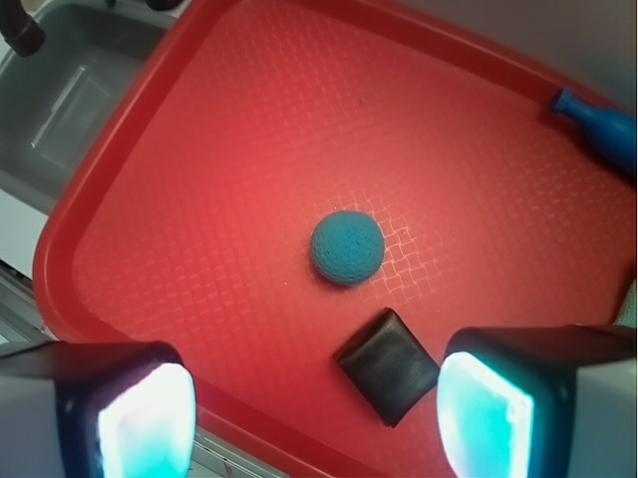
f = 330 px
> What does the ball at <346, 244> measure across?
A grasp on the ball at <346, 244> requires a jaw opening of about 3.9 cm.
